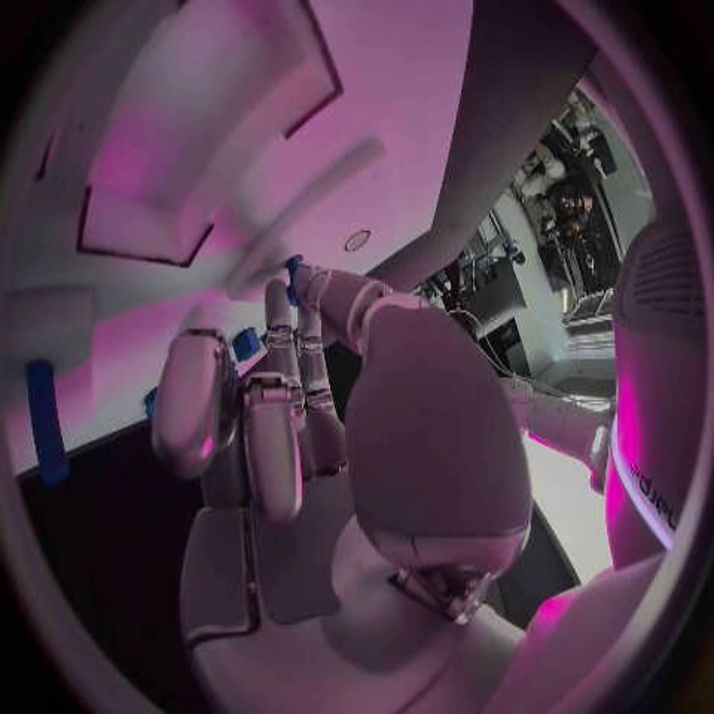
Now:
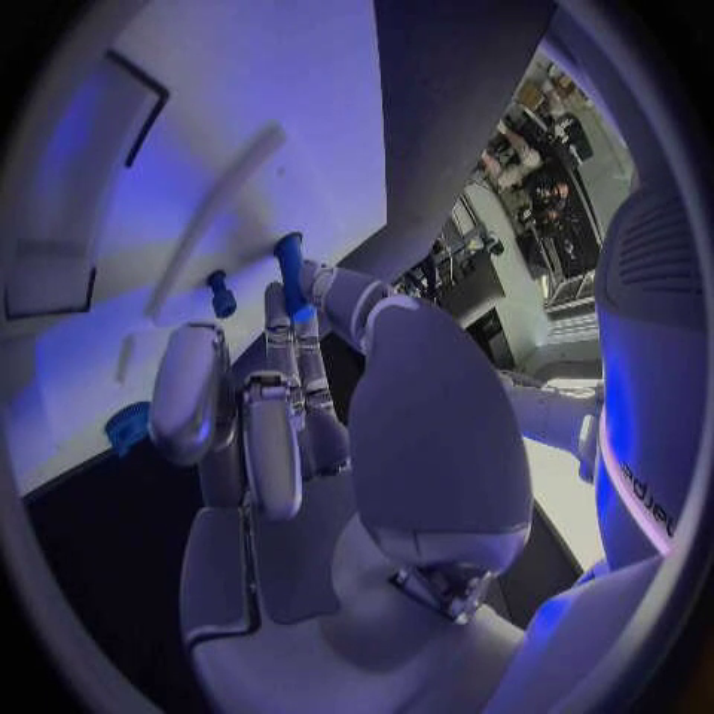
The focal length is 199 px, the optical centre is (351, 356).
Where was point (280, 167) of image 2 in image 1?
[373, 172]
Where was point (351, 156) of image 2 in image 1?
[422, 172]
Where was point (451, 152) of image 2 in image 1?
[493, 171]
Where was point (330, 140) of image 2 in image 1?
[412, 157]
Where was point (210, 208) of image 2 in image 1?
[315, 195]
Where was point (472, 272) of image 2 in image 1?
[494, 280]
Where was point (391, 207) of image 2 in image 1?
[438, 214]
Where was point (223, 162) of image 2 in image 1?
[337, 158]
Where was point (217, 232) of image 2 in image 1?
[313, 218]
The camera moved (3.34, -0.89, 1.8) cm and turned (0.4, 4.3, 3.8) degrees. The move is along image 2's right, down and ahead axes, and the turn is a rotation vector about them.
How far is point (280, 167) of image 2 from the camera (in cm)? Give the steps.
Same point in image 1: (373, 172)
Lens distortion: too large to triangulate
Estimated depth ~ 7.5 cm
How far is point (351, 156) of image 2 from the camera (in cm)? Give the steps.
Same point in image 1: (422, 172)
Lens distortion: too large to triangulate
Estimated depth ~ 9.5 cm
